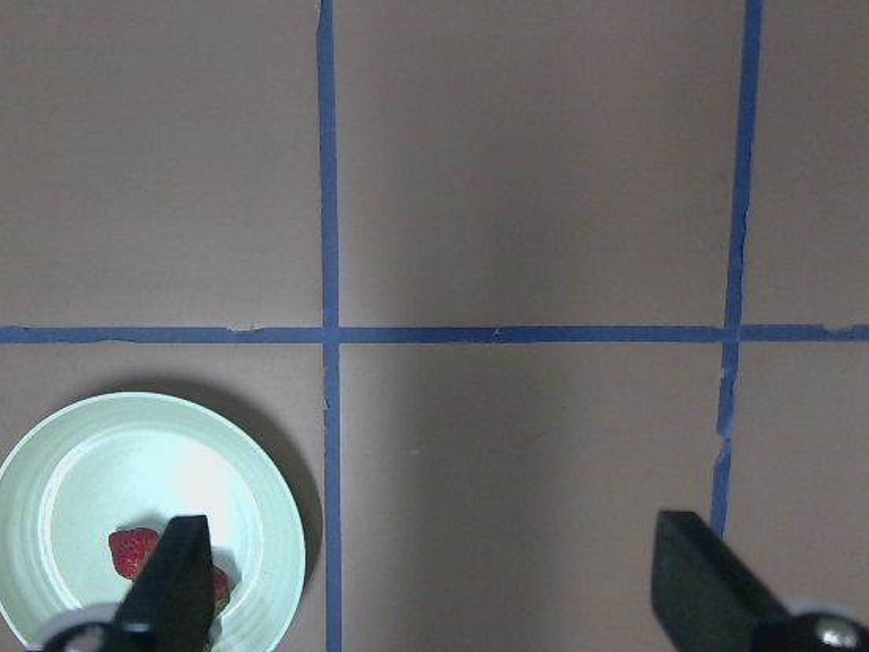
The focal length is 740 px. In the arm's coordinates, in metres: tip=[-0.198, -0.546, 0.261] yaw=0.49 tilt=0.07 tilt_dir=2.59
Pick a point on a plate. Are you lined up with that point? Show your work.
Plate: at (60, 506)
Where the gripper would land: (426, 349)
Offset right in the image ≈ -0.228 m
Offset up in the image ≈ -0.096 m
Image right, in the arm's axes = (cos(yaw), sin(yaw)) = (cos(0.49), sin(0.49)) = (0.882, 0.471)
Image up, in the arm's axes = (-sin(yaw), cos(yaw)) = (-0.471, 0.882)
Move = offset right * image right + offset up * image up = -0.228 * (0.882, 0.471) + (-0.096) * (-0.471, 0.882) = (-0.156, -0.192) m
New position = tip + move = (-0.198, -0.546) + (-0.156, -0.192) = (-0.354, -0.738) m
Distance to move = sqrt((-0.156)^2 + (-0.192)^2) = 0.247 m
Lined up (within 0.02 m)? 0.247 >= 0.02, so no
